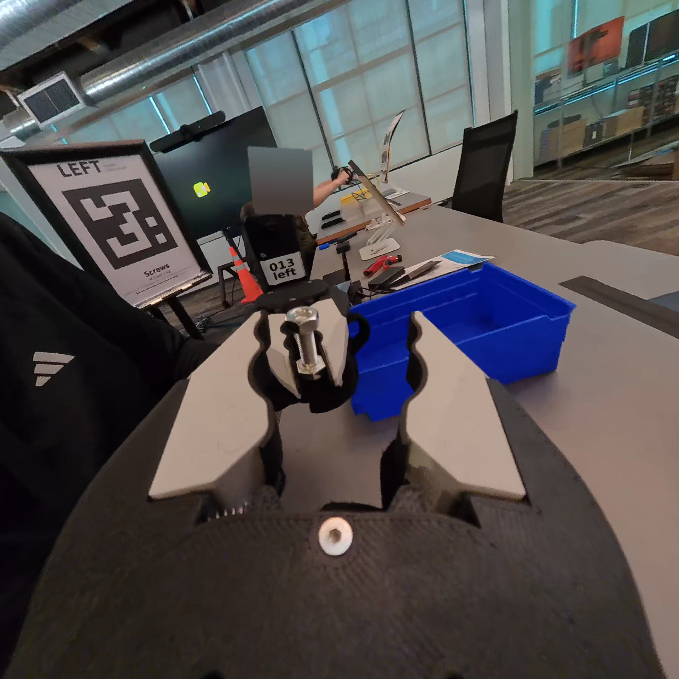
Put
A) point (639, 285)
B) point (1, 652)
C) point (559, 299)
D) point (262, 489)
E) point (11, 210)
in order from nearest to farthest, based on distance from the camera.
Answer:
point (262, 489), point (1, 652), point (559, 299), point (639, 285), point (11, 210)

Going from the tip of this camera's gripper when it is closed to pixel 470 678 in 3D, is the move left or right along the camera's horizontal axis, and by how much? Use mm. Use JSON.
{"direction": "right", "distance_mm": 16}

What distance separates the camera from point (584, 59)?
3.637 m

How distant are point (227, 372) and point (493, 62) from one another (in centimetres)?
580.9

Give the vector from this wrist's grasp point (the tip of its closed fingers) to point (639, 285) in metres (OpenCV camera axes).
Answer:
(0.509, -0.076, 0.331)

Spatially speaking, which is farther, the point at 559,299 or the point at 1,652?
the point at 559,299

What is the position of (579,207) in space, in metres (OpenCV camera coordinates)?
(2.298, -1.270, 2.732)

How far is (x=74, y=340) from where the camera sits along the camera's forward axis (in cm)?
27.9

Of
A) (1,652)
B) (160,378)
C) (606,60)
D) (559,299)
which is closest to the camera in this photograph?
(1,652)

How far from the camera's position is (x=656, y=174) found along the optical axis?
2.677 meters

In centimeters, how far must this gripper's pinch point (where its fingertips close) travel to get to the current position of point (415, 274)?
76.6

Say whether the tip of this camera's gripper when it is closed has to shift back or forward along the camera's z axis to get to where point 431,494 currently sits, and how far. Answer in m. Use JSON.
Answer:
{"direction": "back", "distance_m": 0.084}

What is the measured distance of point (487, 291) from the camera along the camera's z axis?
521 millimetres

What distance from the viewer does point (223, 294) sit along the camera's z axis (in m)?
3.811

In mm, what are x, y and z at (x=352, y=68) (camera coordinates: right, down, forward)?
(178, -3839, 4030)

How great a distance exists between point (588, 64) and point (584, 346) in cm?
557.1

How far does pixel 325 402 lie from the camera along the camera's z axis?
0.880 feet

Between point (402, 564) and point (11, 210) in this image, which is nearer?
point (402, 564)

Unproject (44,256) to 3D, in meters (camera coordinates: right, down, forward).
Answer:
(-0.303, -0.085, 0.292)

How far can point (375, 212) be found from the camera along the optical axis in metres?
1.956

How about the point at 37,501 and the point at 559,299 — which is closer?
the point at 37,501

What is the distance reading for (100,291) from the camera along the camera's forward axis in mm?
342

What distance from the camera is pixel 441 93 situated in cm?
420.9

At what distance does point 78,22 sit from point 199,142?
1.115 meters

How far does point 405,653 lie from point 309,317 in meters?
0.129

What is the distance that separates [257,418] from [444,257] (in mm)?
964

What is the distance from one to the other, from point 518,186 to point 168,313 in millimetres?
5414
